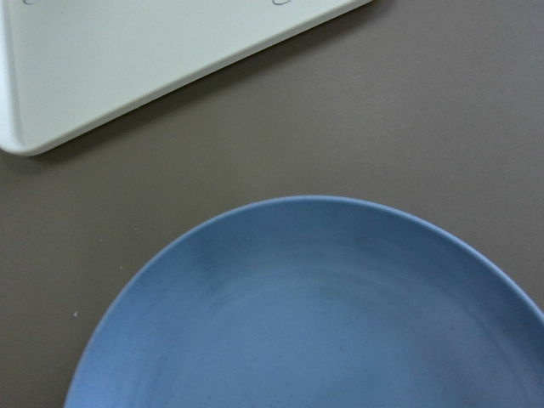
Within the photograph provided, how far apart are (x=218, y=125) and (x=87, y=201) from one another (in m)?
0.10

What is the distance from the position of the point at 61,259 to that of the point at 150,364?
0.09m

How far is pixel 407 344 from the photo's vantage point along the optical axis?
0.598 feet

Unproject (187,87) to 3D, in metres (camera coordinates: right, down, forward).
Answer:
(-0.058, -0.079, 0.268)

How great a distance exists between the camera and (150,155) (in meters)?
0.26

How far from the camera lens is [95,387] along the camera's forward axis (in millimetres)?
187

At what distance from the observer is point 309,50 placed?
0.26m

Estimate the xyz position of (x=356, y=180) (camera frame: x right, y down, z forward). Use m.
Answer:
(0.047, -0.012, 0.220)

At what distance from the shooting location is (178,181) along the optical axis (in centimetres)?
24.4

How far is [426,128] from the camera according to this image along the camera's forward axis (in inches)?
8.74

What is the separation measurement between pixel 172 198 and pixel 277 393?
0.12 m

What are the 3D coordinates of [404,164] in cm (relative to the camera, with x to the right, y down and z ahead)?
(7.3, -2.1, 21.8)

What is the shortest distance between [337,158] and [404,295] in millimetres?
84

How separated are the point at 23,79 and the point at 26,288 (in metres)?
0.17

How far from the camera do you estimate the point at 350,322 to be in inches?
7.52

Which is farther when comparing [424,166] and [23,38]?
[23,38]

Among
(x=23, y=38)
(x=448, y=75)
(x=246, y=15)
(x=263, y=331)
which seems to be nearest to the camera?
(x=263, y=331)

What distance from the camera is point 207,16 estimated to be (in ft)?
0.93

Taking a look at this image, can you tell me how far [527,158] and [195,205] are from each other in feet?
0.60

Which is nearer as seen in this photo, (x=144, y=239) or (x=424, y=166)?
(x=424, y=166)

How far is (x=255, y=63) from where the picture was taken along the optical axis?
0.26 meters

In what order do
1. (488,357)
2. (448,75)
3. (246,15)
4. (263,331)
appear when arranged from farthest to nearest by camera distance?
(246,15), (448,75), (263,331), (488,357)
